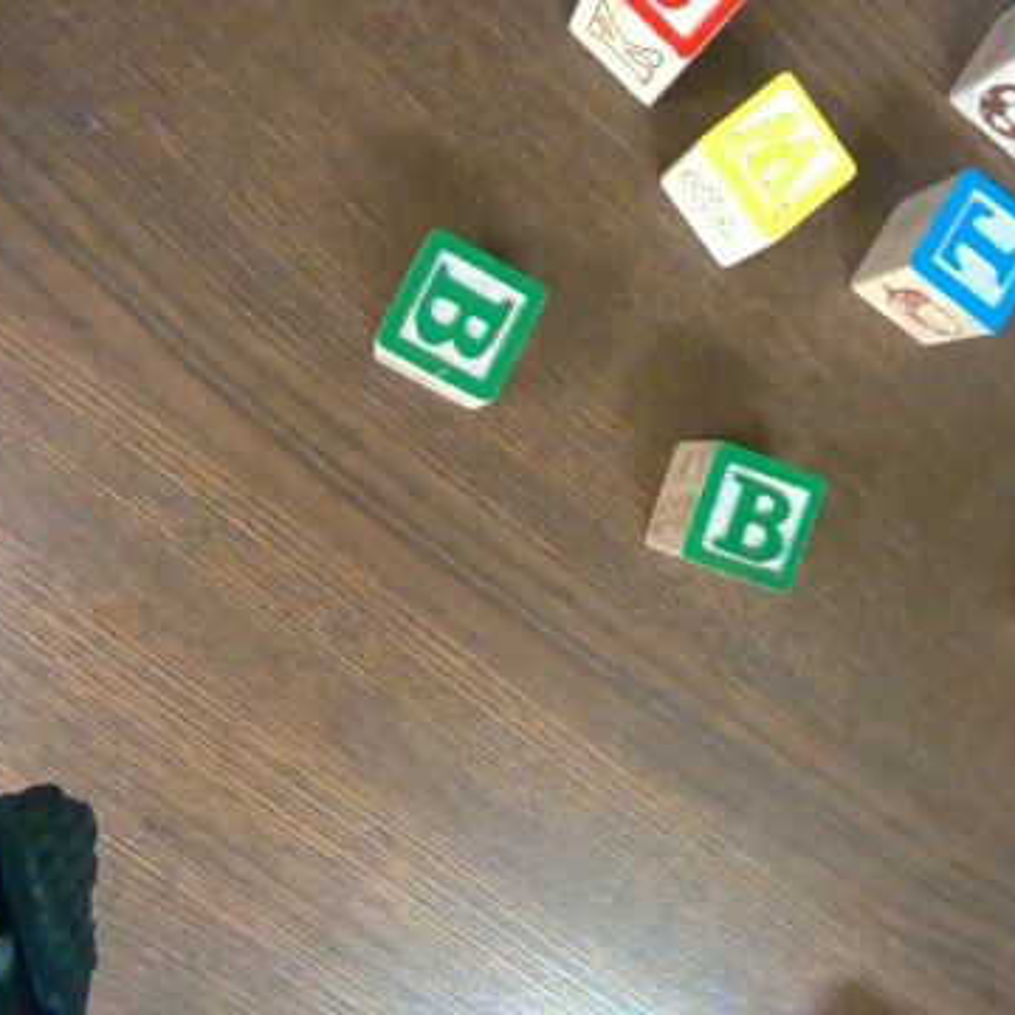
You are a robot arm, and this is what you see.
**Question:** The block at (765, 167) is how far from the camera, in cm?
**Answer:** 21.6

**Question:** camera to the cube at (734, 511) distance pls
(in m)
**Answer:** 0.220

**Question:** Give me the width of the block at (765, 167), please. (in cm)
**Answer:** 3.9

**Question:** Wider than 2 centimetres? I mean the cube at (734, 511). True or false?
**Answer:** True.

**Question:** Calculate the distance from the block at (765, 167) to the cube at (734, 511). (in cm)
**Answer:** 8.2

